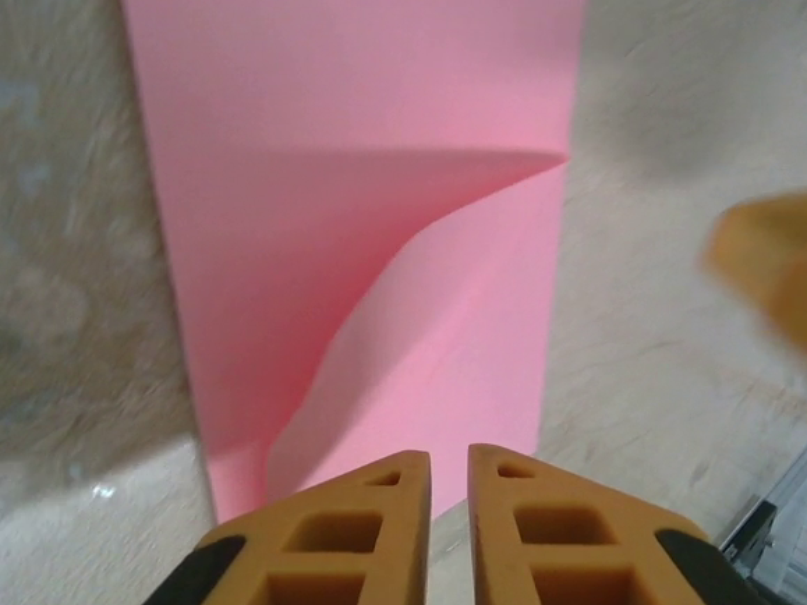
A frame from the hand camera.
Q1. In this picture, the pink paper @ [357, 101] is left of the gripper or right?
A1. Compared with the jaws, the pink paper @ [357, 101] is off to the left.

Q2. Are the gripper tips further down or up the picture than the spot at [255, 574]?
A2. The gripper tips are further up in the picture.

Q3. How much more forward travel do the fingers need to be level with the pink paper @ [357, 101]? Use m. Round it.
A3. The gripper's remaining advance to be level with the pink paper @ [357, 101] is 0.03 m.

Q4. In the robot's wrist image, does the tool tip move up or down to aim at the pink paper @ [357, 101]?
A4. Seen from the hand camera, aiming at the pink paper @ [357, 101] calls for a shift up.

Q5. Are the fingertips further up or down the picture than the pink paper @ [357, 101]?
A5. The fingertips are further down in the picture.

